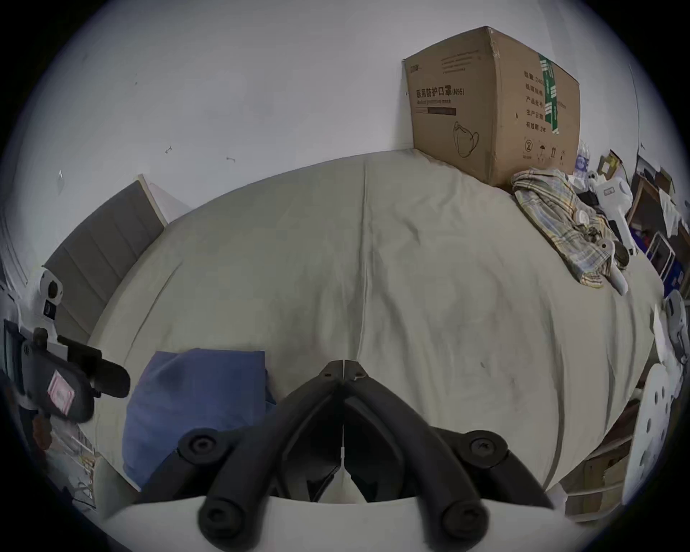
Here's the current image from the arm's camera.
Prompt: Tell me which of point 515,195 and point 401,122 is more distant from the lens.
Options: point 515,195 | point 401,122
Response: point 401,122

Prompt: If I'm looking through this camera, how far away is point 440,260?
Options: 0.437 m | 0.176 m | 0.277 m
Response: 0.277 m

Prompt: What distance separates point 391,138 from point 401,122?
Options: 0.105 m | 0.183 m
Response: 0.105 m

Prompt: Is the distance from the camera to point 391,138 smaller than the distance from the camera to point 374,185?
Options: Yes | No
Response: No

